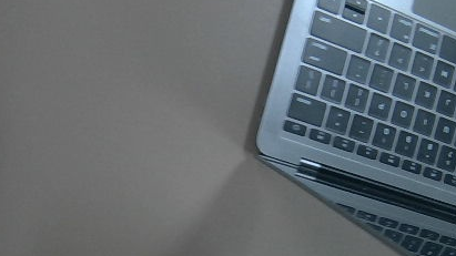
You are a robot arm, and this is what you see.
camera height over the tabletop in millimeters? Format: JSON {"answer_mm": 317}
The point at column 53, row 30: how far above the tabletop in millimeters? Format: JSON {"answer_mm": 0}
